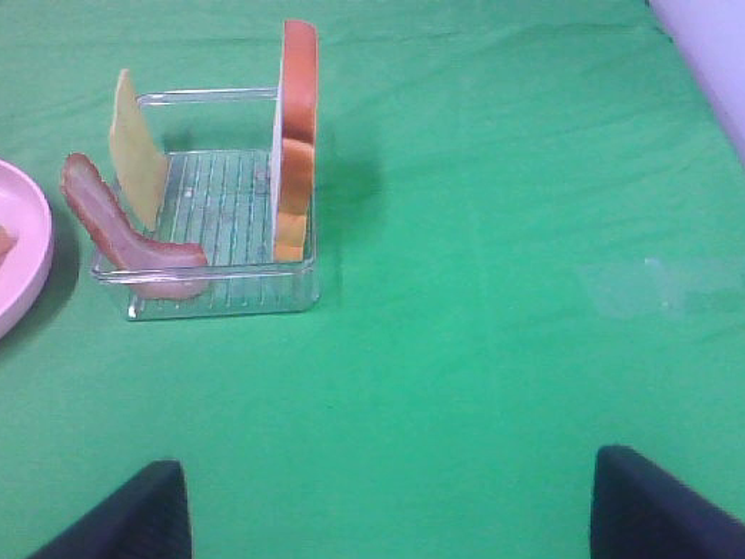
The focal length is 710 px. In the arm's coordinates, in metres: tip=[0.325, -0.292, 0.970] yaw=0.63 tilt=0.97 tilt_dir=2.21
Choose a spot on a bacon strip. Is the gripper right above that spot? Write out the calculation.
Bacon strip: at (129, 249)
Where the gripper would land: below the image
Offset right in the image ≈ -0.156 m
Offset up in the image ≈ 0.253 m
Image right, in the arm's axes = (cos(yaw), sin(yaw)) = (cos(0.63), sin(0.63)) = (0.808, 0.589)
Image up, in the arm's axes = (-sin(yaw), cos(yaw)) = (-0.589, 0.808)
Move = offset right × image right + offset up × image up = -0.156 × (0.808, 0.589) + 0.253 × (-0.589, 0.808) = (-0.275, 0.113) m
New position = tip + move = (0.325, -0.292) + (-0.275, 0.113) = (0.050, -0.179) m
Distance to move = √((-0.275)² + 0.113²) = 0.297 m
Lined up (within 0.02 m)? 0.297 ≥ 0.02, so no
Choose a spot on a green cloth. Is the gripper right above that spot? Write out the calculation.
Green cloth: at (561, 278)
Where the gripper would land: below the image
Offset right in the image ≈ 0.126 m
Offset up in the image ≈ 0.255 m
Image right, in the arm's axes = (cos(yaw), sin(yaw)) = (cos(0.63), sin(0.63)) = (0.808, 0.589)
Image up, in the arm's axes = (-sin(yaw), cos(yaw)) = (-0.589, 0.808)
Move = offset right × image right + offset up × image up = 0.126 × (0.808, 0.589) + 0.255 × (-0.589, 0.808) = (-0.048, 0.280) m
New position = tip + move = (0.325, -0.292) + (-0.048, 0.280) = (0.277, -0.012) m
Distance to move = √((-0.048)² + 0.280²) = 0.284 m
Lined up (within 0.02 m)? 0.284 ≥ 0.02, so no
